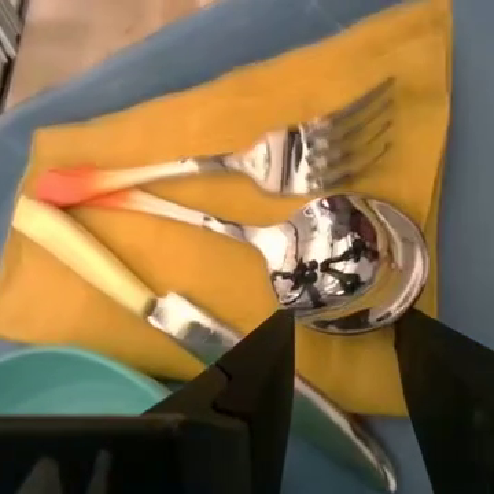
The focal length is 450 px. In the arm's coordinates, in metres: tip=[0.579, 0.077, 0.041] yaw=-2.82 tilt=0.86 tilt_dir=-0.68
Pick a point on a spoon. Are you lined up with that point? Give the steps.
Spoon: at (356, 261)
Spot straight below the gripper: (365, 333)
Offset right in the picture ~ 0.000 m
Offset up in the picture ~ 0.019 m
Picture right, in the arm's axes = (cos(yaw), sin(yaw)) = (cos(-2.82), sin(-2.82)) = (-0.949, -0.316)
Picture up, in the arm's axes = (-sin(yaw), cos(yaw)) = (0.316, -0.949)
Move = offset right * picture right + offset up * picture up = 0.000 * (-0.949, -0.316) + 0.019 * (0.316, -0.949) = (0.006, -0.018) m
New position = tip + move = (0.579, 0.077) + (0.006, -0.018) = (0.585, 0.059) m
Length of the move = sqrt(0.006**2 + (-0.018)**2) = 0.019 m
Lined up (within 0.02 m)? 0.019 < 0.02, so yes
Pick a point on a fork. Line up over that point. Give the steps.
Fork: at (313, 137)
Spot straight below the gripper: (365, 333)
Offset right in the picture ~ -0.015 m
Offset up in the picture ~ 0.066 m
Picture right, in the arm's axes = (cos(yaw), sin(yaw)) = (cos(-2.82), sin(-2.82)) = (-0.949, -0.316)
Picture up, in the arm's axes = (-sin(yaw), cos(yaw)) = (0.316, -0.949)
Move = offset right * picture right + offset up * picture up = -0.015 * (-0.949, -0.316) + 0.066 * (0.316, -0.949) = (0.035, -0.058) m
New position = tip + move = (0.579, 0.077) + (0.035, -0.058) = (0.614, 0.019) m
Length of the move = sqrt(0.035**2 + (-0.058)**2) = 0.068 m
Lined up already (within 0.02 m)? 0.068 >= 0.02, so no
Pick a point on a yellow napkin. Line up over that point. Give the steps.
Yellow napkin: at (203, 95)
Spot straight below the gripper: (365, 333)
Offset right in the picture ~ -0.066 m
Offset up in the picture ~ 0.102 m
Picture right, in the arm's axes = (cos(yaw), sin(yaw)) = (cos(-2.82), sin(-2.82)) = (-0.949, -0.316)
Picture up, in the arm's axes = (-sin(yaw), cos(yaw)) = (0.316, -0.949)
Move = offset right * picture right + offset up * picture up = -0.066 * (-0.949, -0.316) + 0.102 * (0.316, -0.949) = (0.095, -0.076) m
New position = tip + move = (0.579, 0.077) + (0.095, -0.076) = (0.674, 0.001) m
Length of the move = sqrt(0.095**2 + (-0.076)**2) = 0.122 m
Lined up already (within 0.02 m)? 0.122 >= 0.02, so no
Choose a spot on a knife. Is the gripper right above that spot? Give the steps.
Knife: at (95, 261)
Spot straight below the gripper: (365, 333)
Offset right in the picture ~ -0.118 m
Offset up in the picture ~ 0.038 m
Picture right, in the arm's axes = (cos(yaw), sin(yaw)) = (cos(-2.82), sin(-2.82)) = (-0.949, -0.316)
Picture up, in the arm's axes = (-sin(yaw), cos(yaw)) = (0.316, -0.949)
Move = offset right * picture right + offset up * picture up = -0.118 * (-0.949, -0.316) + 0.038 * (0.316, -0.949) = (0.124, 0.001) m
New position = tip + move = (0.579, 0.077) + (0.124, 0.001) = (0.703, 0.078) m
Length of the move = sqrt(0.124**2 + 0.001**2) = 0.124 m
Lined up (within 0.02 m)? 0.124 >= 0.02, so no
